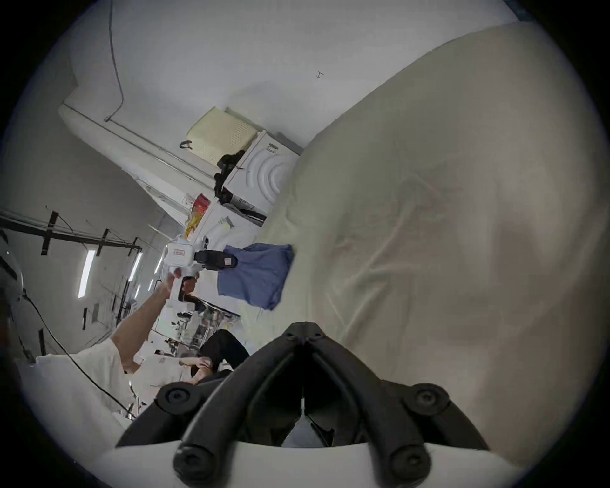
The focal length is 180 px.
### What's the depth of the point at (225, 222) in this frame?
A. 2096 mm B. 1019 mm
B

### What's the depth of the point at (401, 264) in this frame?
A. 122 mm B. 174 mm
B

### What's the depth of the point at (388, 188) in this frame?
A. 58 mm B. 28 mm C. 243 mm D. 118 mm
C

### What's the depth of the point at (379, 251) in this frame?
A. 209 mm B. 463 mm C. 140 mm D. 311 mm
A

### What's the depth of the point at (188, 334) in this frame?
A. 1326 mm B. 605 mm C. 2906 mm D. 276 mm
C

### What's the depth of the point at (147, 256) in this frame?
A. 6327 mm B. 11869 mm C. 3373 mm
C

